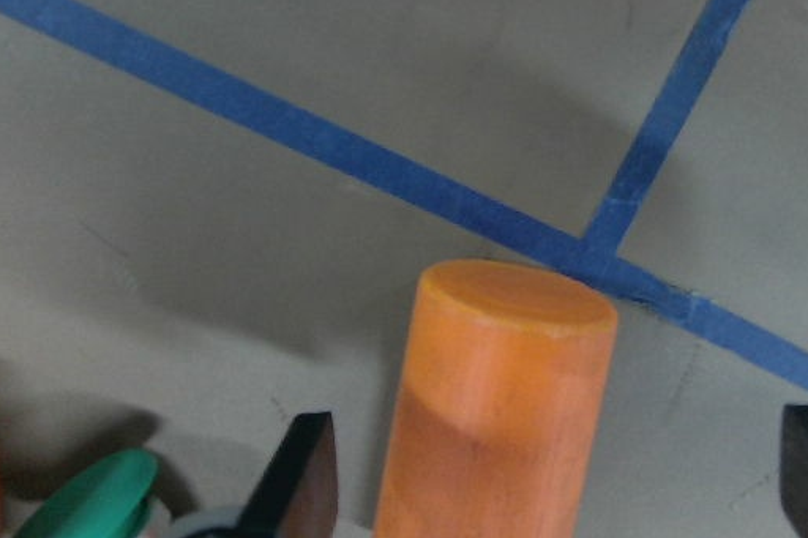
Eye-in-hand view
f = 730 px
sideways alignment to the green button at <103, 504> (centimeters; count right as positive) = -10
